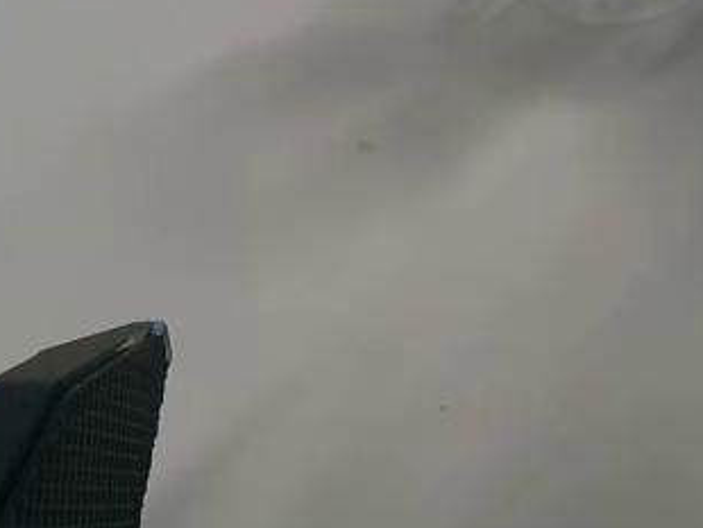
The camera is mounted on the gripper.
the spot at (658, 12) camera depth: 28.5 centimetres
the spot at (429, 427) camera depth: 18.8 centimetres
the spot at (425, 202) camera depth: 23.4 centimetres
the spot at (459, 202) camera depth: 23.5 centimetres
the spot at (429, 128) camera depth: 25.4 centimetres
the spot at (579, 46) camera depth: 27.7 centimetres
